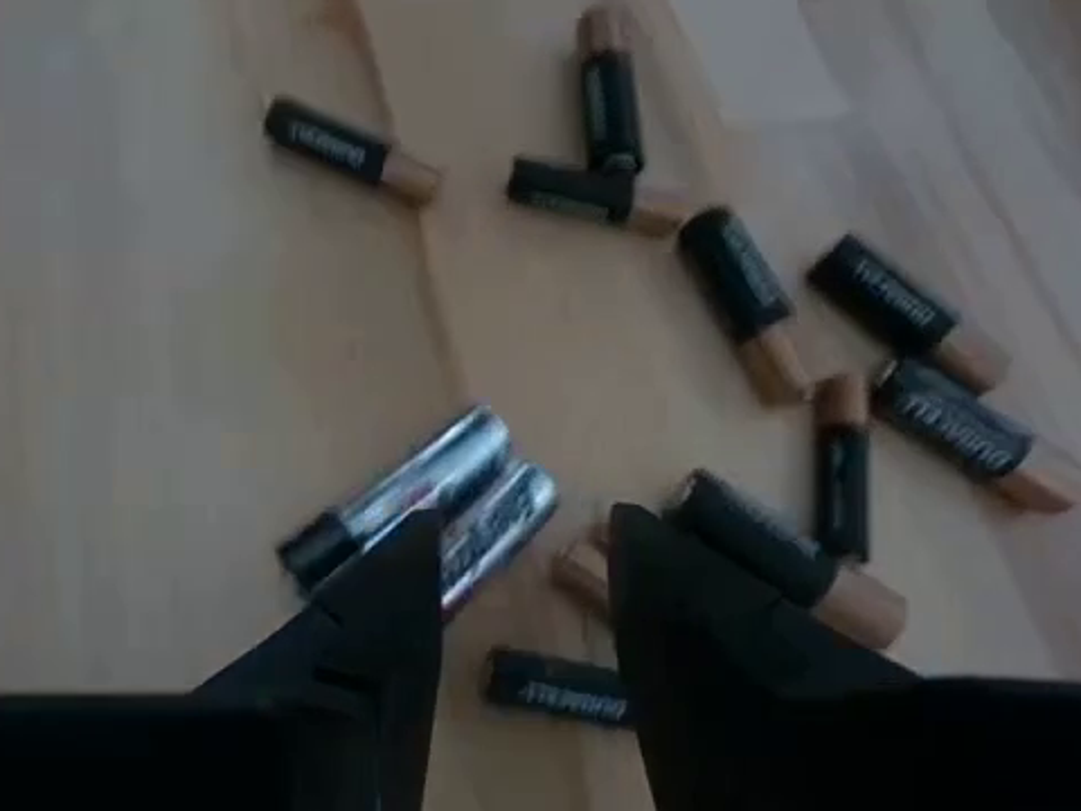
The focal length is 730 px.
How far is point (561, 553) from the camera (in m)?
0.146
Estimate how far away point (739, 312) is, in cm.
16.6
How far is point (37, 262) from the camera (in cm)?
15.6
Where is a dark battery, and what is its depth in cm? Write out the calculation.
Position in the image: (609, 86)
Opposite edges: (583, 93), (636, 88)
Apparent size = √((636 − 583)² + (93 − 88)²) = 53 px
Actual size ≈ 1.4 cm
Depth = focal length × actual size ÷ apparent size = 730 × 1.4 ÷ 53 = 19.3 cm
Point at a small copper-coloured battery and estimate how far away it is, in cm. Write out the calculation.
Position in the image: (305, 131)
Opposite edges: (266, 113), (435, 188)
Apparent size = √((435 − 266)² + (188 − 113)²) = 185 px
Actual size ≈ 4.3 cm
Depth = focal length × actual size ÷ apparent size = 730 × 4.3 ÷ 185 = 17.0 cm
